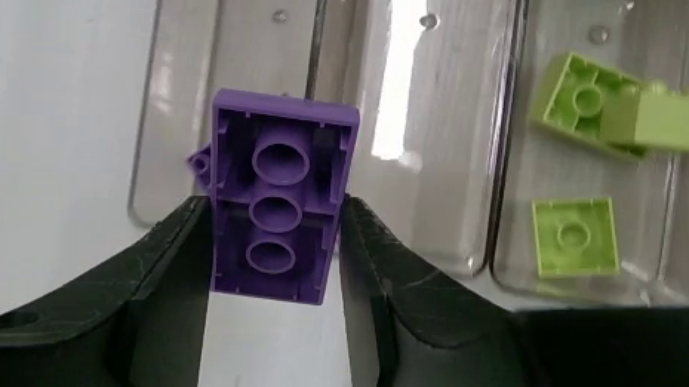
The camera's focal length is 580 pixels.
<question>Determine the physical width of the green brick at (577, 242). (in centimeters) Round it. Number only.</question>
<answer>3</answer>
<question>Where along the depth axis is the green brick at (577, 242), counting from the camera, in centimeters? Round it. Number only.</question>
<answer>24</answer>
